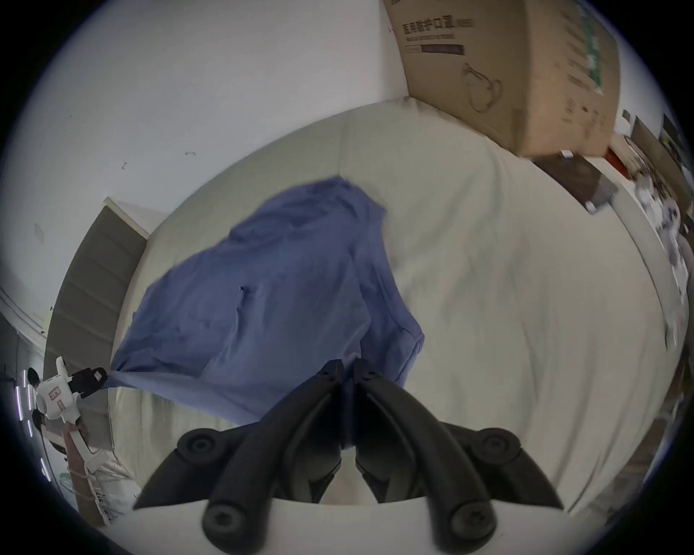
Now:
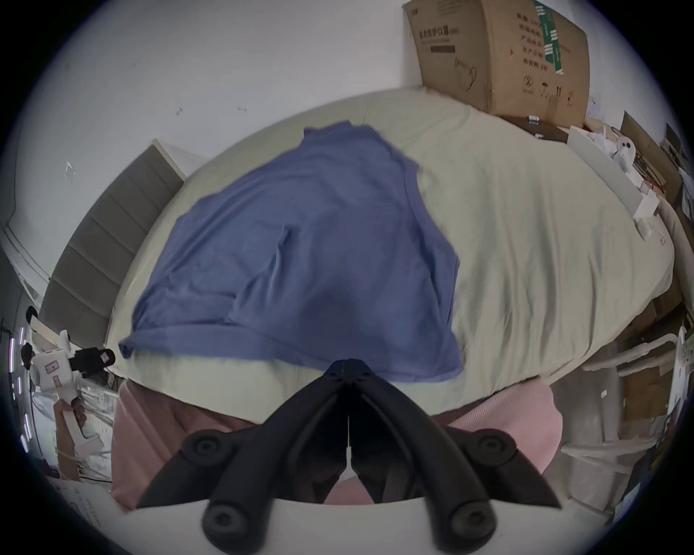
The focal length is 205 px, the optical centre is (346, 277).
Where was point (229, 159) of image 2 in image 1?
[185, 226]
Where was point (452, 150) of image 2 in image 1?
[487, 279]
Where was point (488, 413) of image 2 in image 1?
out of view
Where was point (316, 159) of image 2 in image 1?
[278, 297]
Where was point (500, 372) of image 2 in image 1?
out of view
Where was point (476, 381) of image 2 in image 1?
out of view
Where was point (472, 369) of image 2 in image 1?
out of view
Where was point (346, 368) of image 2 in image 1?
on the gripper
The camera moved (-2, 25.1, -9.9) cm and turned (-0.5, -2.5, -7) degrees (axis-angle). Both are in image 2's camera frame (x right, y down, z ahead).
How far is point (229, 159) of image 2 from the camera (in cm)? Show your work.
Match in image 1: (185, 226)
Lens distortion: too large to triangulate
Estimated depth ≈ 69.0 cm
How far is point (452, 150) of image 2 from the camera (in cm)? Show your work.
Match in image 1: (487, 279)
Lens distortion: too large to triangulate
Estimated depth ≈ 29.4 cm
